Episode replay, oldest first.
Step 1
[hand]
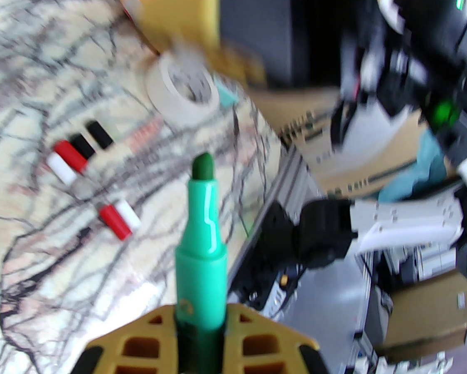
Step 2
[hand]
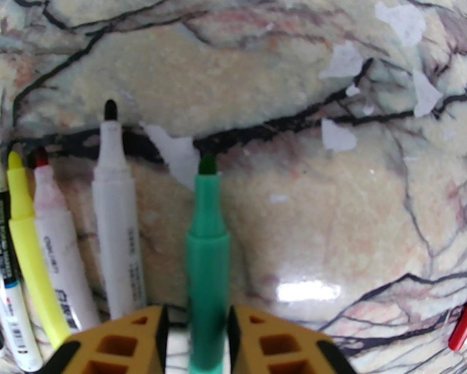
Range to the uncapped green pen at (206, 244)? 8.5 centimeters
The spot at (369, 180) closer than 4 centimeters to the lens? No
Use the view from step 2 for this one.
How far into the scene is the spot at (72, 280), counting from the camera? 8.3 centimeters
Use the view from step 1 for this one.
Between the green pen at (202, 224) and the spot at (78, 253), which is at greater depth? The spot at (78, 253)
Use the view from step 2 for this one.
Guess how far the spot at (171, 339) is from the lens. 10.3 centimeters
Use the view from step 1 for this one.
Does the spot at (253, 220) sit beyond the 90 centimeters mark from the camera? No
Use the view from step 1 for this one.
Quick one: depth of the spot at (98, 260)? 24.1 centimeters
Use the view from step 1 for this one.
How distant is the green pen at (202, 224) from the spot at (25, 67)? 31.5 centimeters
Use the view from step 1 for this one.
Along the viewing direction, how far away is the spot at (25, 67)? 22.6 centimeters
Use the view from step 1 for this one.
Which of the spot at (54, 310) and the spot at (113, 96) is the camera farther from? The spot at (113, 96)
